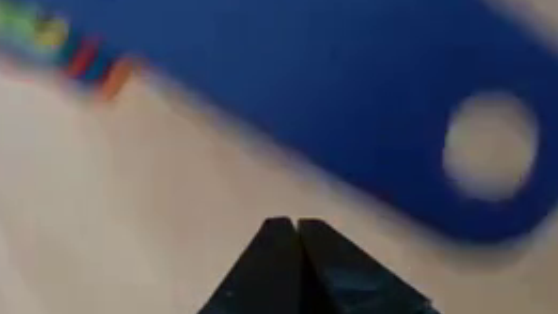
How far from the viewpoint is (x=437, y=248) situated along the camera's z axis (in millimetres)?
150

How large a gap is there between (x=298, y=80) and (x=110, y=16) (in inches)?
1.15

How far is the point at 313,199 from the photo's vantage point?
0.16 metres

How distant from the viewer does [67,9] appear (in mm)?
101

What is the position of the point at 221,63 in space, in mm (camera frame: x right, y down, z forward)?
(-8, -13, 98)

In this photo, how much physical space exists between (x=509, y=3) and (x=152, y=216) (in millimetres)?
102

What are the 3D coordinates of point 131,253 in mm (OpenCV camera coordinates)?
(-40, 26, 187)

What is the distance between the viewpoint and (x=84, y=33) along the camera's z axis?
10.1 cm

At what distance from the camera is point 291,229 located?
10.1 cm

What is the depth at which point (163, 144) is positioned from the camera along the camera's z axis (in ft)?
0.59

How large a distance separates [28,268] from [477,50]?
0.515 feet

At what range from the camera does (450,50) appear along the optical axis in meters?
0.10

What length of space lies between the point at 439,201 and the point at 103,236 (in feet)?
0.38

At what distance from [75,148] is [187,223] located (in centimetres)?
4.3

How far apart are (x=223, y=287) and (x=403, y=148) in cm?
3.4

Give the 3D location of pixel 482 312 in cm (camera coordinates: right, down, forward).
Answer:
(4.1, 3.2, 14.6)

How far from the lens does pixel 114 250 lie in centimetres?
18.9

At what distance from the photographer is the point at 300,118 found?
0.10 metres
